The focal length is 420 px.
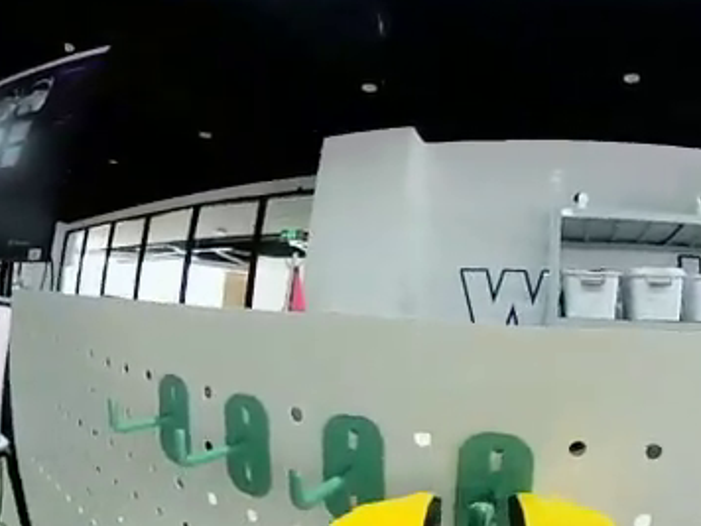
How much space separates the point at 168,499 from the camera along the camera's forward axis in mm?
187

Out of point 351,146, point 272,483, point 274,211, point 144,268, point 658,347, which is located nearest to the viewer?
point 658,347

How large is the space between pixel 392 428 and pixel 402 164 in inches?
111.57

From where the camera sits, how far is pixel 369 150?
2.995 meters

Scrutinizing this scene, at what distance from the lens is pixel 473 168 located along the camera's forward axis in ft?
9.118

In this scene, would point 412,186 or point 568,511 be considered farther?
point 412,186

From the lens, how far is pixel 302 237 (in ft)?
12.632

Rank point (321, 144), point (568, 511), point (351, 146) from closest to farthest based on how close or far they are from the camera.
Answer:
point (568, 511), point (351, 146), point (321, 144)

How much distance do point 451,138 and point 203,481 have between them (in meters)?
3.128

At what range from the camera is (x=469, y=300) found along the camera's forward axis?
2.569m

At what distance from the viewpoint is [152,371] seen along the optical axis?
0.202 meters

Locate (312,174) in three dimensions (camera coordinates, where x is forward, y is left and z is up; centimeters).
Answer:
(387.9, 38.5, 82.8)

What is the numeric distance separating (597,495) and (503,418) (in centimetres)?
4.2

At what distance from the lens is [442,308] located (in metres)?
2.639

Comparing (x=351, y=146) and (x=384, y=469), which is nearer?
(x=384, y=469)

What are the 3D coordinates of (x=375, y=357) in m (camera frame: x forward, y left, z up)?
(0.144, -0.008, -0.033)

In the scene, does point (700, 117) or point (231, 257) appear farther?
point (231, 257)

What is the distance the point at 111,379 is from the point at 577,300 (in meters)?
1.990

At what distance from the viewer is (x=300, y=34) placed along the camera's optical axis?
241.0 cm

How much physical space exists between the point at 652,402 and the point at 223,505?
185mm

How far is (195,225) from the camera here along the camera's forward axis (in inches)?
183.90

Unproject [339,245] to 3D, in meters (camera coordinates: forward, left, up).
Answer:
(2.901, 0.077, 0.122)

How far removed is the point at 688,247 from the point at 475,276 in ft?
4.694
